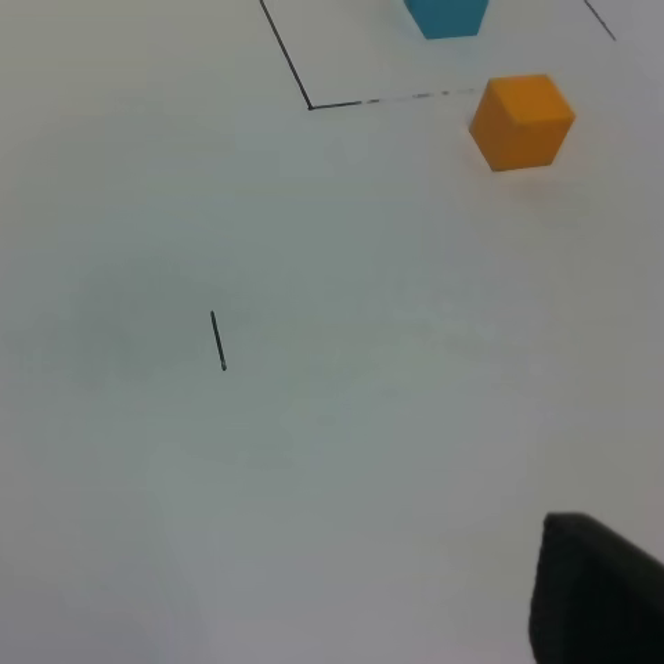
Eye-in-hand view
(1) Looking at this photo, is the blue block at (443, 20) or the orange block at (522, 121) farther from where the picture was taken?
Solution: The blue block.
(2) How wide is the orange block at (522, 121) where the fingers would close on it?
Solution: 6.3 cm.
